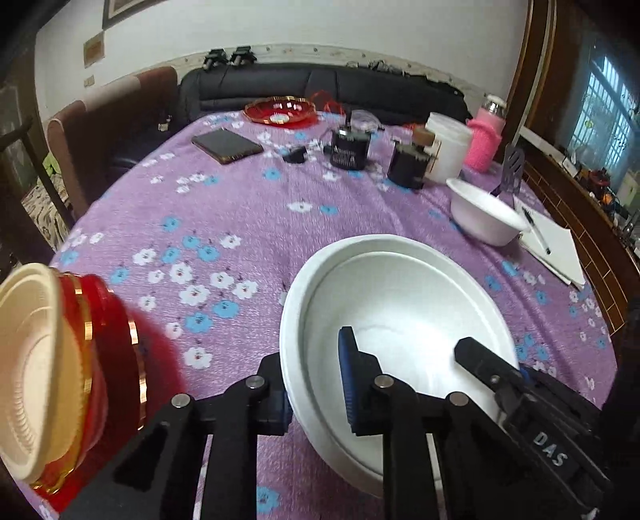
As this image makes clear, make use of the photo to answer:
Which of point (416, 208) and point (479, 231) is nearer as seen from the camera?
point (479, 231)

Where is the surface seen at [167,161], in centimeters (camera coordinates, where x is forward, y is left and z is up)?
(33.1, 25.9, 18.5)

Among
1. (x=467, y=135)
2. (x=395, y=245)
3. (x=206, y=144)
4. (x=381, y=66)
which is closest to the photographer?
(x=395, y=245)

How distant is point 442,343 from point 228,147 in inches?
16.21

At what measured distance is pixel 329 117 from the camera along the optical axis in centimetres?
49.5

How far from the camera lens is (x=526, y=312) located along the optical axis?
8.32 inches

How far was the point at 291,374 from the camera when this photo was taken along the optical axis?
8.5cm

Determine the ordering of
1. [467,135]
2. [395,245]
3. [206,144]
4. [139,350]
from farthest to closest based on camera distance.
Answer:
[206,144], [467,135], [395,245], [139,350]

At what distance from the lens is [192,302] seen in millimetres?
186

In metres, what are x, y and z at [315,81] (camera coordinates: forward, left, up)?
(1.043, 0.022, 1.013)

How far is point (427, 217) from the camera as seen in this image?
0.956 feet

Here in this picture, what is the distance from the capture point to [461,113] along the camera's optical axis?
106.5 centimetres

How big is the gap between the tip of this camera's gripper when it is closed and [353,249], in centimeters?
5.4

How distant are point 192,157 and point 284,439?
16.33 inches

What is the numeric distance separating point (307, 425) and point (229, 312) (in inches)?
5.14

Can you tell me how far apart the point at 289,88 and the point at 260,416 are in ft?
4.71

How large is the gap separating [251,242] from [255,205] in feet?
0.20

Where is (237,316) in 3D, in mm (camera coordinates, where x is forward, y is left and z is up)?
(184, 65, -36)

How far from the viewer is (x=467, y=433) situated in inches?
2.04

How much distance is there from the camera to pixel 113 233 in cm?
21.8

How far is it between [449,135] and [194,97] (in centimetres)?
144.5

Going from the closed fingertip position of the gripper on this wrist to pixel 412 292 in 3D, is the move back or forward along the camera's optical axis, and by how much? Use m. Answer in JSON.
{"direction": "forward", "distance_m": 0.035}

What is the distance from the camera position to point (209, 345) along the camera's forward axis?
0.17m

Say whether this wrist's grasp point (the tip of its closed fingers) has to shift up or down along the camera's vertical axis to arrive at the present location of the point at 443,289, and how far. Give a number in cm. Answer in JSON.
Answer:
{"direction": "up", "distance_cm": 2.1}

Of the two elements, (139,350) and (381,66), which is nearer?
(139,350)

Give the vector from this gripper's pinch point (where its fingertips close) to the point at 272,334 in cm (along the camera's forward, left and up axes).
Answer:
(4.5, 3.4, -1.3)

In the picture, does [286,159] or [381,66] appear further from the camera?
[381,66]
